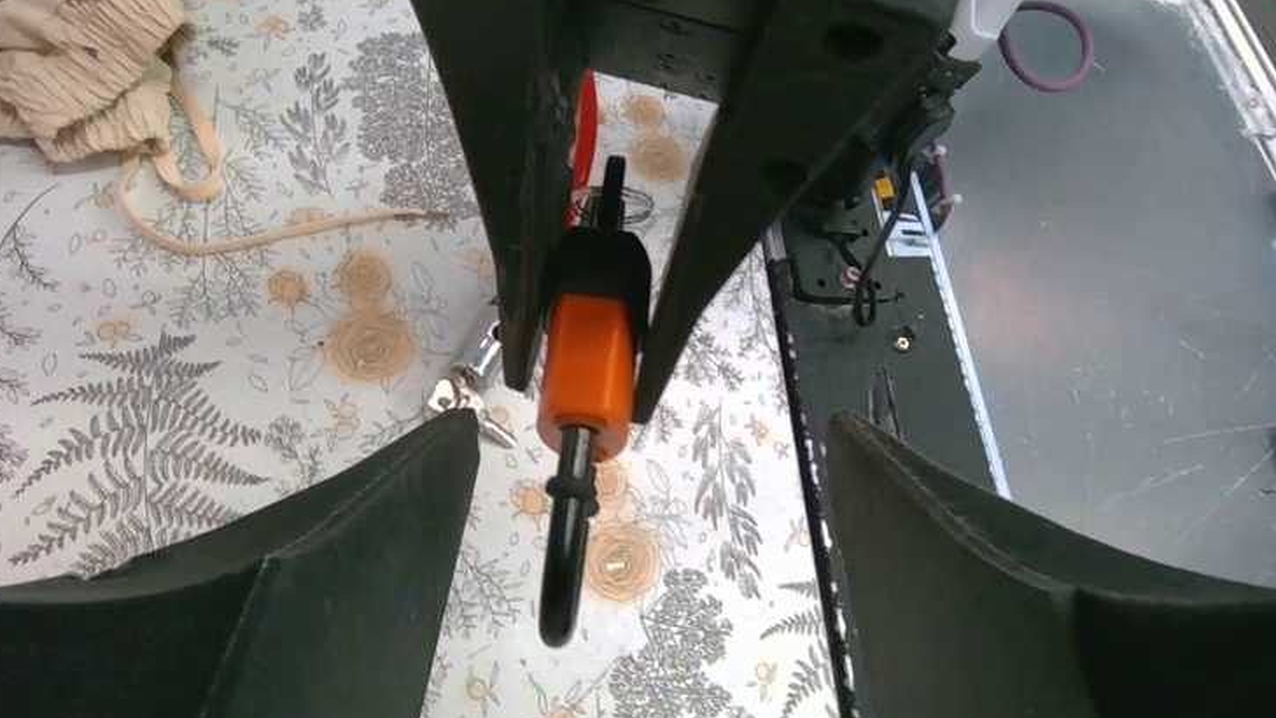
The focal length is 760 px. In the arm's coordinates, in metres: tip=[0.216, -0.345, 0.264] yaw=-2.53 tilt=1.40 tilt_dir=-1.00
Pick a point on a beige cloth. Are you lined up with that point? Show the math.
Beige cloth: at (49, 56)
Going straight down, the gripper lands at: (540, 622)
Offset right in the image ≈ -0.277 m
Offset up in the image ≈ 0.254 m
Image right, in the arm's axes = (cos(yaw), sin(yaw)) = (cos(-2.53), sin(-2.53)) = (-0.819, -0.574)
Image up, in the arm's axes = (-sin(yaw), cos(yaw)) = (0.574, -0.819)
Move = offset right · image right + offset up · image up = -0.277 · (-0.819, -0.574) + 0.254 · (0.574, -0.819) = (0.373, -0.049) m
Goal = tip + move = (0.216, -0.345) + (0.373, -0.049) = (0.589, -0.394) m
Length of the move = √(0.373² + (-0.049)²) = 0.376 m
Lined up (within 0.02 m)? 0.376 ≥ 0.02, so no
